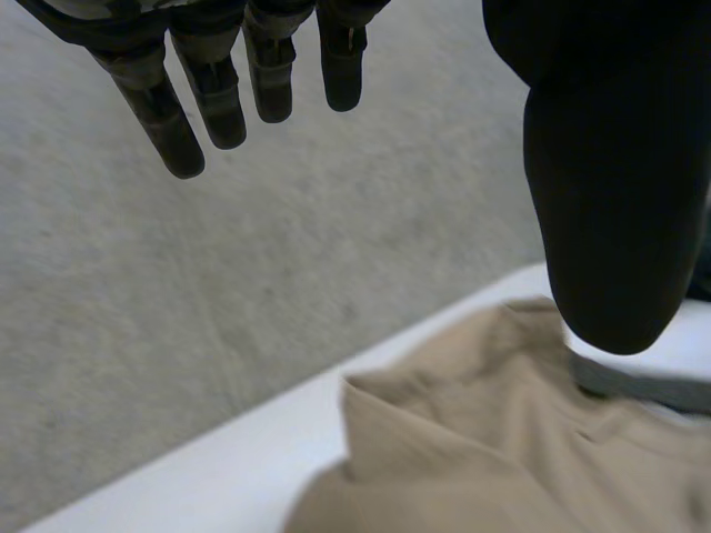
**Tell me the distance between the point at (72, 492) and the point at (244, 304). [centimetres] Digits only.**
30.6

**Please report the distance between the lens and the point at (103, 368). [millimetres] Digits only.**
545

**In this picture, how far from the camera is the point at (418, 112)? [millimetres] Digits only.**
796

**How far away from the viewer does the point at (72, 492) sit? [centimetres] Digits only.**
52.5

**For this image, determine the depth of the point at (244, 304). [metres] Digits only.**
0.634

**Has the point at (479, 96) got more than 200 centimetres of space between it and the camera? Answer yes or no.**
No

